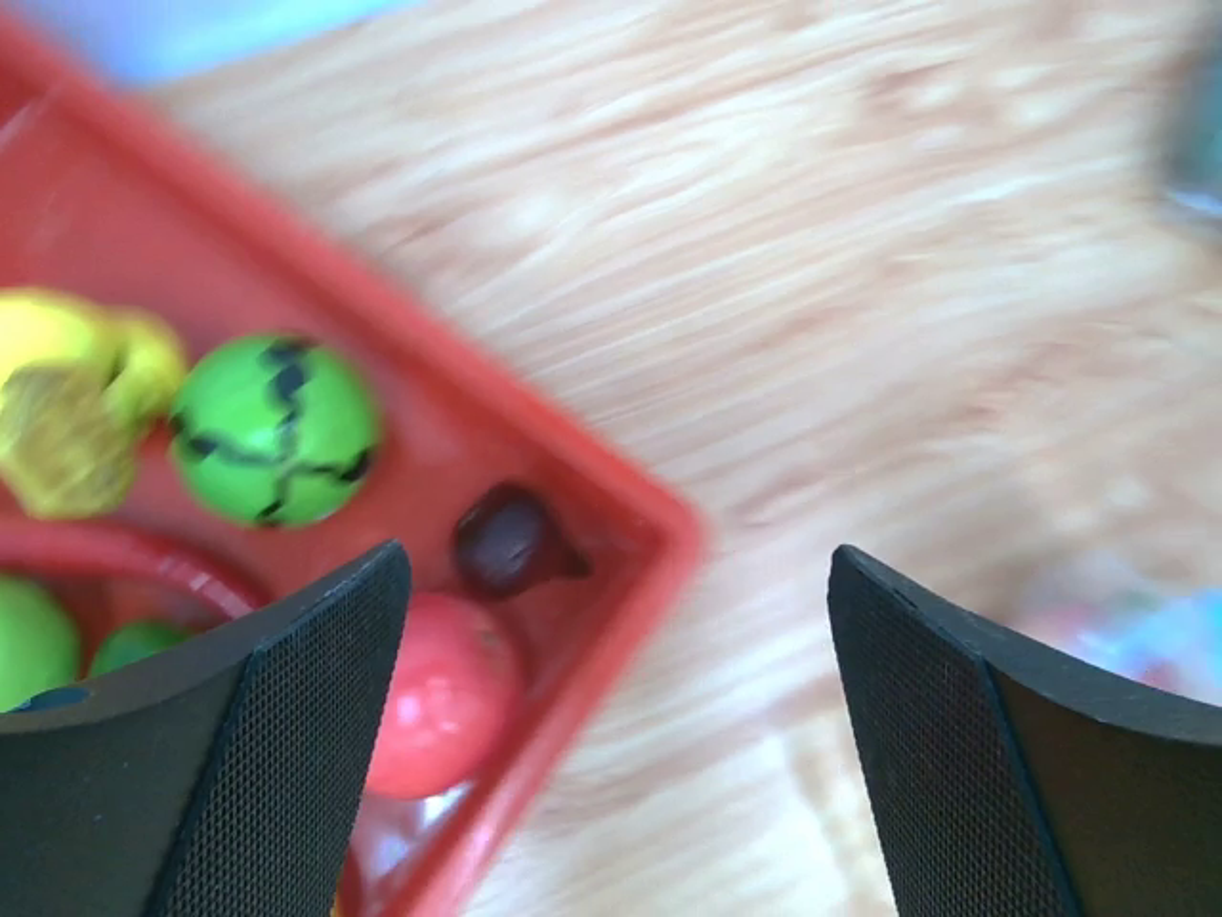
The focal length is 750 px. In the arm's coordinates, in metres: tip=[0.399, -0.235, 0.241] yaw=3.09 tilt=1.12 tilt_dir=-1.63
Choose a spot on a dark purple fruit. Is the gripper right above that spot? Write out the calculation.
Dark purple fruit: at (510, 549)
Going straight down, the gripper lands at: (607, 614)
Error right in the image ≈ -0.044 m
Error up in the image ≈ 0.029 m
Image right, in the arm's axes = (cos(yaw), sin(yaw)) = (cos(3.09), sin(3.09)) = (-0.999, 0.052)
Image up, in the arm's axes = (-sin(yaw), cos(yaw)) = (-0.052, -0.999)
Move = error right × image right + error up × image up = -0.044 × (-0.999, 0.052) + 0.029 × (-0.052, -0.999) = (0.042, -0.031) m
New position = tip + move = (0.399, -0.235) + (0.042, -0.031) = (0.441, -0.266) m
Length of the move = √(0.042² + (-0.031)²) = 0.052 m
Lined up (within 0.02 m)? 0.052 ≥ 0.02, so no
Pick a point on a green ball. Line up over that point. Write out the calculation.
Green ball: at (273, 419)
Going straight down, the gripper lands at: (607, 614)
Error right in the image ≈ -0.129 m
Error up in the image ≈ 0.069 m
Image right, in the arm's axes = (cos(yaw), sin(yaw)) = (cos(3.09), sin(3.09)) = (-0.999, 0.052)
Image up, in the arm's axes = (-sin(yaw), cos(yaw)) = (-0.052, -0.999)
Move = error right × image right + error up × image up = -0.129 × (-0.999, 0.052) + 0.069 × (-0.052, -0.999) = (0.125, -0.076) m
New position = tip + move = (0.399, -0.235) + (0.125, -0.076) = (0.524, -0.311) m
Length of the move = √(0.125² + (-0.076)²) = 0.146 m
Lined up before the move (within 0.02 m)? 0.146 ≥ 0.02, so no
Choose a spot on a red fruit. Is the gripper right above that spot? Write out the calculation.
Red fruit: at (455, 682)
Going straight down, the gripper lands at: (607, 614)
Error right in the image ≈ -0.058 m
Error up in the image ≈ -0.027 m
Image right, in the arm's axes = (cos(yaw), sin(yaw)) = (cos(3.09), sin(3.09)) = (-0.999, 0.052)
Image up, in the arm's axes = (-sin(yaw), cos(yaw)) = (-0.052, -0.999)
Move = error right × image right + error up × image up = -0.058 × (-0.999, 0.052) + (-0.027) × (-0.052, -0.999) = (0.059, 0.024) m
New position = tip + move = (0.399, -0.235) + (0.059, 0.024) = (0.458, -0.211) m
Length of the move = √(0.059² + 0.024²) = 0.064 m
Lined up (within 0.02 m)? 0.064 ≥ 0.02, so no
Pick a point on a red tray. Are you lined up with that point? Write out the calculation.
Red tray: at (121, 214)
Going straight down, the gripper lands at: (607, 614)
Error right in the image ≈ -0.255 m
Error up in the image ≈ 0.201 m
Image right, in the arm's axes = (cos(yaw), sin(yaw)) = (cos(3.09), sin(3.09)) = (-0.999, 0.052)
Image up, in the arm's axes = (-sin(yaw), cos(yaw)) = (-0.052, -0.999)
Move = error right × image right + error up × image up = -0.255 × (-0.999, 0.052) + 0.201 × (-0.052, -0.999) = (0.244, -0.214) m
New position = tip + move = (0.399, -0.235) + (0.244, -0.214) = (0.643, -0.449) m
Length of the move = √(0.244² + (-0.214)²) = 0.325 m
Lined up (within 0.02 m)? 0.325 ≥ 0.02, so no
